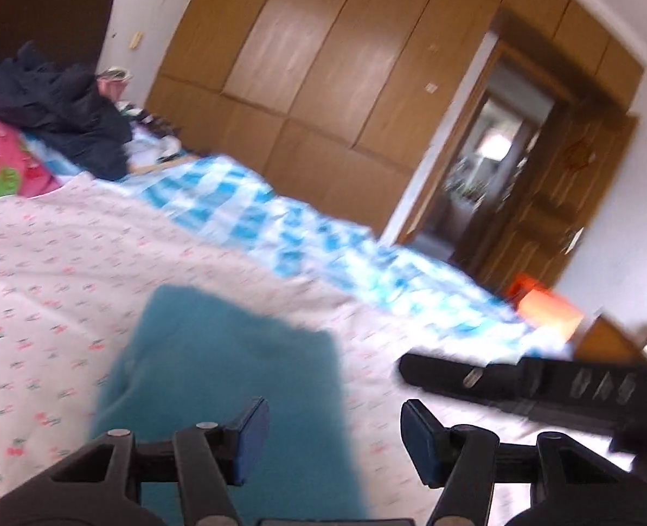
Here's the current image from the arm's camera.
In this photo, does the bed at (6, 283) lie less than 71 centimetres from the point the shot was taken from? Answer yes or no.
Yes.

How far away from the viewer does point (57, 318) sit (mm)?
344 millimetres from the camera.

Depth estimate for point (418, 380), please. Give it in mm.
Close to 155 millimetres.

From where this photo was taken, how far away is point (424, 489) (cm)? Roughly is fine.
The camera is 36 centimetres from point (424, 489).

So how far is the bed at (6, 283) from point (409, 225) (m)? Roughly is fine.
Just about 2.95 metres.

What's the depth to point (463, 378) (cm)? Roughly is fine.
15 centimetres, roughly.

